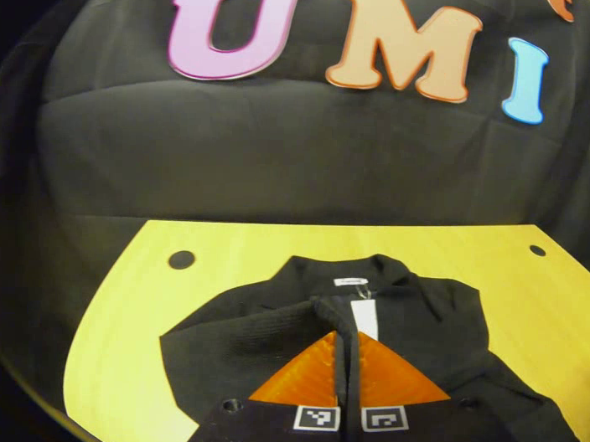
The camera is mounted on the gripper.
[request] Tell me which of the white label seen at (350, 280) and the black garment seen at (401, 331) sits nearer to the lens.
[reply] black garment
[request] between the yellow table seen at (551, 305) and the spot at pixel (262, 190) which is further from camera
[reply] spot at pixel (262, 190)
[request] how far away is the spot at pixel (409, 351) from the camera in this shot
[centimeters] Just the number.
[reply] 27.2
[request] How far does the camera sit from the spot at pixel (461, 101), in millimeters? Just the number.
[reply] 454
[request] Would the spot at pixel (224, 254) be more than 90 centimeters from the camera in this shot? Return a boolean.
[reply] False
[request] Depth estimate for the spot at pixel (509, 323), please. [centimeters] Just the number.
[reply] 29.6
